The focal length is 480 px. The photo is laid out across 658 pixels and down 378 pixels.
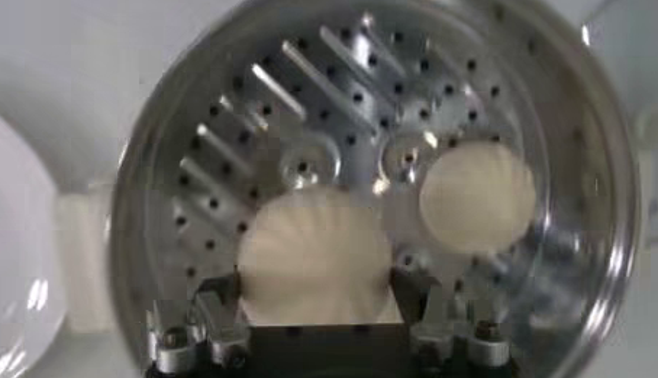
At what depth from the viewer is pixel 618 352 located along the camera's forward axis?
0.59 metres

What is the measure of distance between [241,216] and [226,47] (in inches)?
4.30

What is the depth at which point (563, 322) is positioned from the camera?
317mm

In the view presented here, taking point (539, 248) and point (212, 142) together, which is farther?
point (539, 248)

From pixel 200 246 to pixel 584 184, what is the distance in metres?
0.26

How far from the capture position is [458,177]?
1.000ft

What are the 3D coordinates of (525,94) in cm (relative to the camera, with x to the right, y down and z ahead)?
(13.4, -6.4, 33.1)

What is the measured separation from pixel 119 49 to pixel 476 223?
33.0 centimetres

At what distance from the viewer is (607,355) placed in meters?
0.59

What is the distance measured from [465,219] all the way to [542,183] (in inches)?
3.37

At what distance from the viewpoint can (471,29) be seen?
31.0 cm

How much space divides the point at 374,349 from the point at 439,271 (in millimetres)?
202

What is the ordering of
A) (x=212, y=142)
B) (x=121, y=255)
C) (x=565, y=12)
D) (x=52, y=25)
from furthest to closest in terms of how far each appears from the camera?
(x=565, y=12) → (x=52, y=25) → (x=212, y=142) → (x=121, y=255)

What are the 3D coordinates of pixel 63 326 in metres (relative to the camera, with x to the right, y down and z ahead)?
(-0.262, 0.135, 0.456)

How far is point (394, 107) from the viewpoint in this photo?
318 millimetres

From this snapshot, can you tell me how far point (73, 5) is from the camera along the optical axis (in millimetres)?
394

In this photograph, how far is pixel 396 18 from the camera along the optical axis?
304mm

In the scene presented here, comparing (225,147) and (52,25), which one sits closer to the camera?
(225,147)

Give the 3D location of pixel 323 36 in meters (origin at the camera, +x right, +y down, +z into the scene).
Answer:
(-0.004, -0.096, 0.299)

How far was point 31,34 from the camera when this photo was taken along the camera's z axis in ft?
1.29

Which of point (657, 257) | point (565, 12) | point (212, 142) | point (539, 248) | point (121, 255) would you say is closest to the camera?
point (121, 255)

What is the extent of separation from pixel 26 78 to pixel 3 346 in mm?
255

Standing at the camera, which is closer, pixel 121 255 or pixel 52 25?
pixel 121 255
